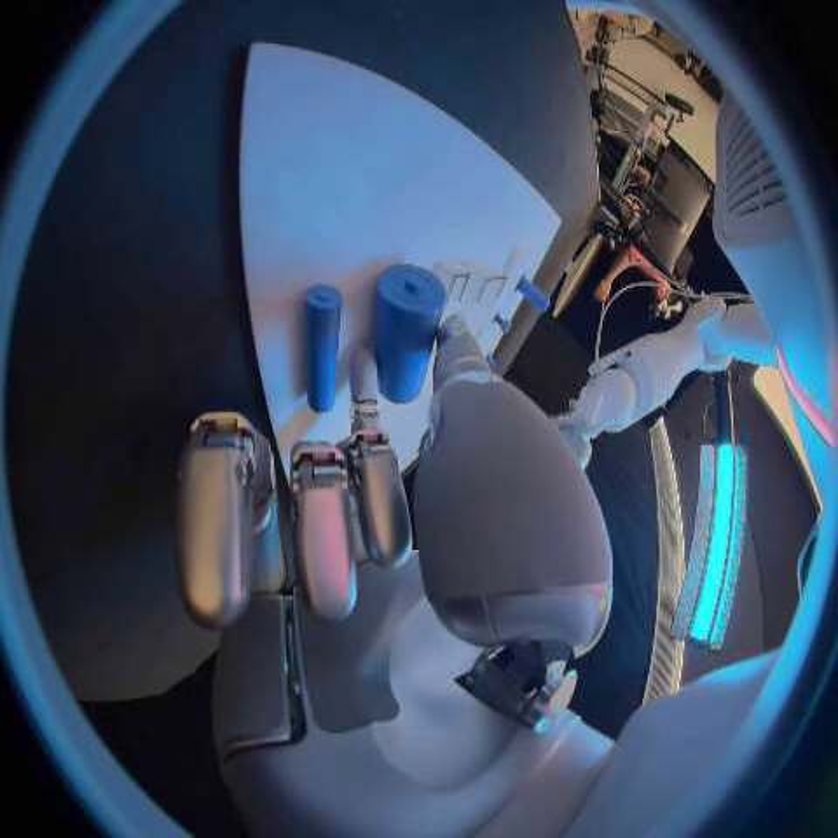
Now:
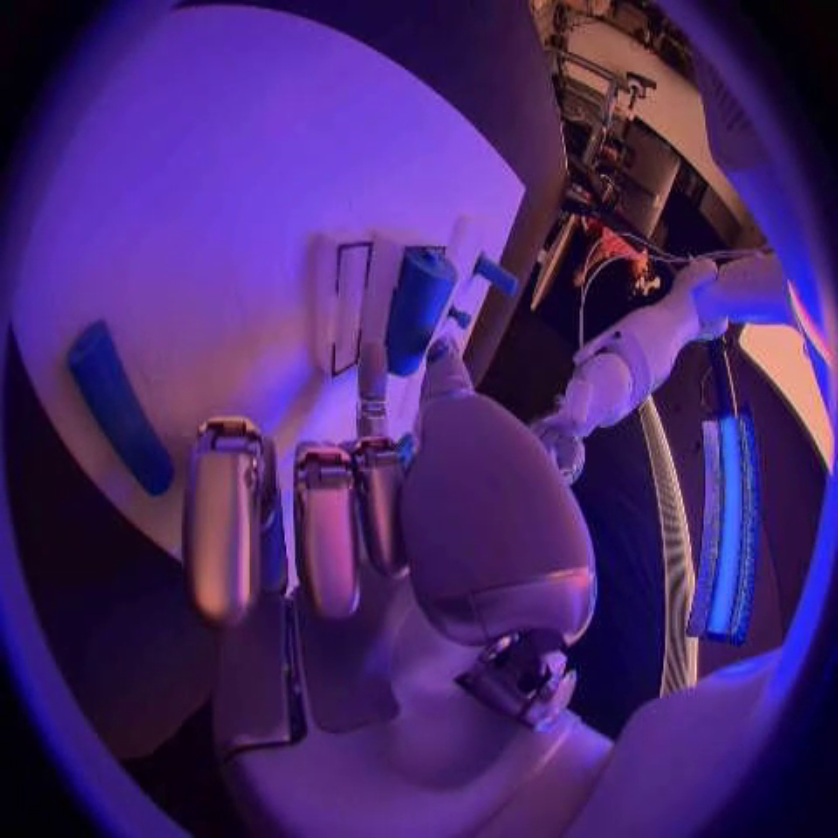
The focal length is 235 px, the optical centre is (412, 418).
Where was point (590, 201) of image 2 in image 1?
[618, 227]
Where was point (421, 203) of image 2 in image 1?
[492, 246]
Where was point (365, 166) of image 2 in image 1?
[469, 225]
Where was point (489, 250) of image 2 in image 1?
[527, 272]
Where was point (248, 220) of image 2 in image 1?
[409, 252]
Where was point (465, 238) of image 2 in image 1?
[513, 267]
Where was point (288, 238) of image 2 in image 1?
[424, 266]
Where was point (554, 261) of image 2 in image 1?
[579, 272]
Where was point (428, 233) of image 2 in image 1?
[492, 265]
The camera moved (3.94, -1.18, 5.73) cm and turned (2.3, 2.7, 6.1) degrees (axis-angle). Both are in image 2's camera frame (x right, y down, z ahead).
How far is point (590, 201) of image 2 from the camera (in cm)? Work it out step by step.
Same point in image 1: (618, 227)
Lens distortion: too large to triangulate
Depth ≈ 38.7 cm
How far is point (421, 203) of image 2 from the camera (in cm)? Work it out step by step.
Same point in image 1: (492, 246)
Lens distortion: too large to triangulate
Depth ≈ 11.1 cm
